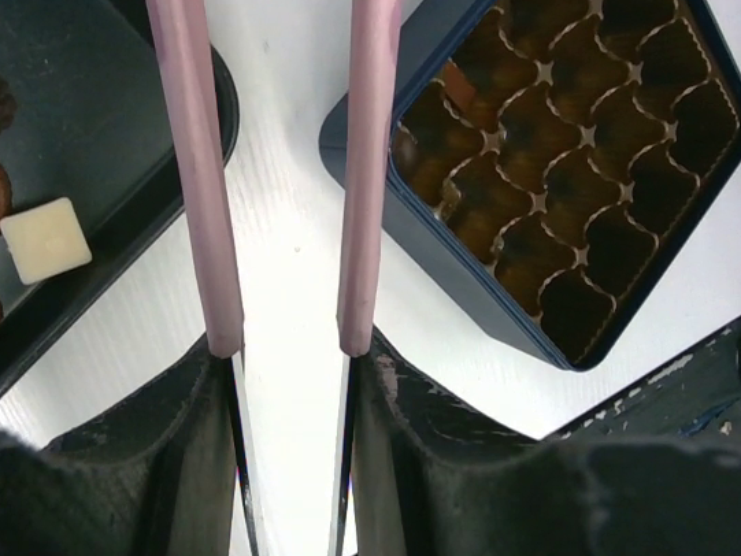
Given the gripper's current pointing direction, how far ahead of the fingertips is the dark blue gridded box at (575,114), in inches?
6.2 inches
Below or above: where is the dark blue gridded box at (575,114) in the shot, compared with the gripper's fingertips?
Above
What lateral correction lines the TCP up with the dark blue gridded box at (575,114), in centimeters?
Right by 14.0 centimeters
